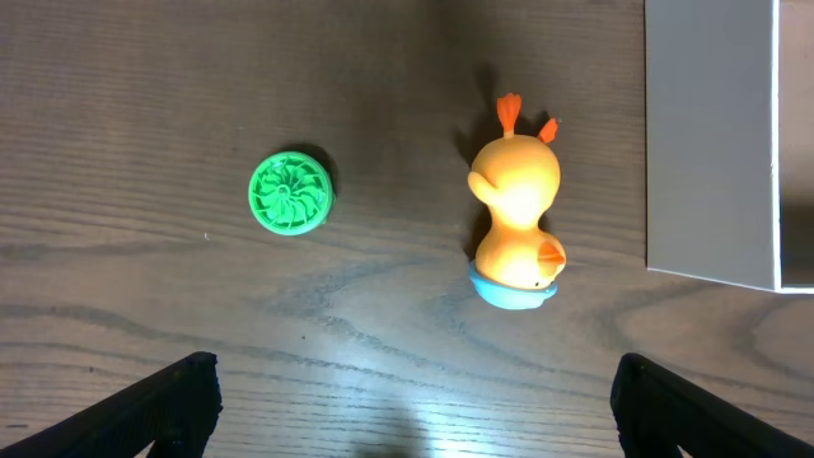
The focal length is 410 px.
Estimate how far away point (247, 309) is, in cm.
28.1
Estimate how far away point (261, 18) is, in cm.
28.0
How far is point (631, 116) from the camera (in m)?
0.282
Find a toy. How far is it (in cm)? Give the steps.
Location: (518, 262)
Endpoints: (515, 95), (518, 308)
Size in the image = sqrt((518 - 515)^2 + (308 - 95)^2) = 213 px
Physical size ≈ 12.2 cm
Depth = focal length * physical size / size in the image = 410 * 12.2 / 213 = 23.5 cm
